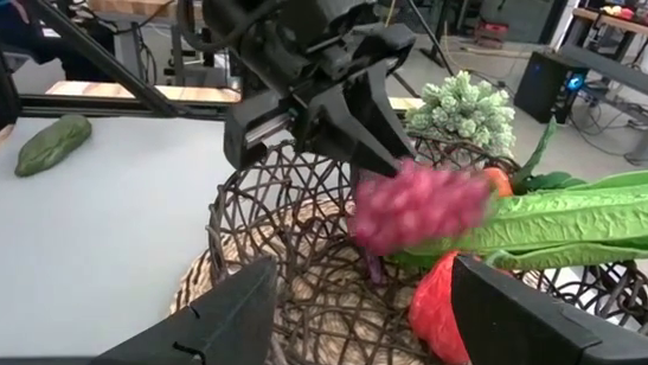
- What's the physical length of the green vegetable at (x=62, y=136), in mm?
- 116 mm
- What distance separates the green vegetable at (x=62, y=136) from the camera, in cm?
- 49.2 cm
